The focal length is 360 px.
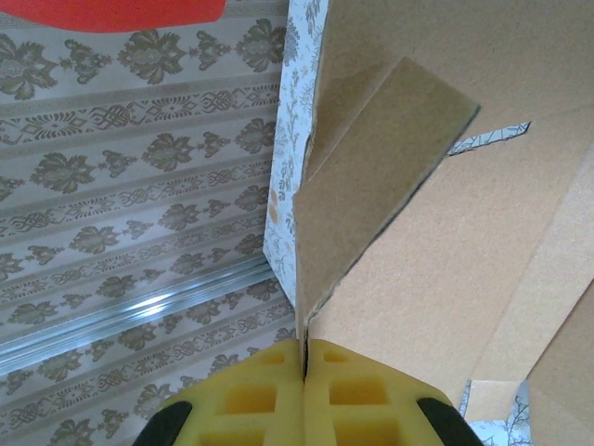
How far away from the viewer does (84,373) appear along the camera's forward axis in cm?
66.1

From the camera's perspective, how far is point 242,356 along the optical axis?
721 mm

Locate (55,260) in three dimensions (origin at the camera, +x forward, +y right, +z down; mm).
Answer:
(564, -384, 60)

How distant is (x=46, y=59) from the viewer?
365mm

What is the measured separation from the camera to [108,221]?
0.556 m

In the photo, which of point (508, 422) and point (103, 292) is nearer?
point (508, 422)

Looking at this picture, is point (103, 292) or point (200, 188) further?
point (103, 292)

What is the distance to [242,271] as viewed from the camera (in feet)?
2.677

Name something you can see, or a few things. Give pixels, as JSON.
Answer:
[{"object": "box", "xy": [445, 251]}]

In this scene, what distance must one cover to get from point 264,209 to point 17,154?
0.402m

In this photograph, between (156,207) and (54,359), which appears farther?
(54,359)

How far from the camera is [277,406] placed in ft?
0.210

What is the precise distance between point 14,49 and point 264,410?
0.436 m

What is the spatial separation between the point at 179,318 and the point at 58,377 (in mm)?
228

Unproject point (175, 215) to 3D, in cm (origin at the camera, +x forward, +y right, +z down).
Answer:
(61.5, -21.1, -1.3)

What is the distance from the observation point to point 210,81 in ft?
1.527

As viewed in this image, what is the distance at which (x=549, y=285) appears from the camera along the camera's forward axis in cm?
21.4

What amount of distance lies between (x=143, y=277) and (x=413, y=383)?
70.9 cm
